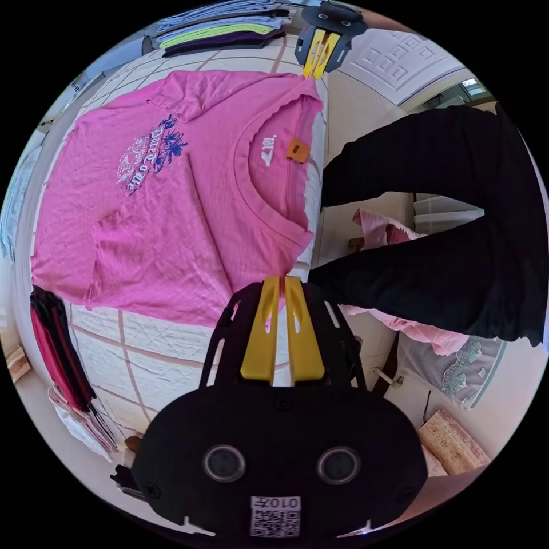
the surface at (203, 313) depth (from camera) (cm) = 22
the surface at (255, 174) depth (from camera) (cm) = 21
the surface at (372, 168) depth (from camera) (cm) = 29
the surface at (209, 182) depth (from camera) (cm) = 20
the surface at (249, 378) depth (from camera) (cm) = 6
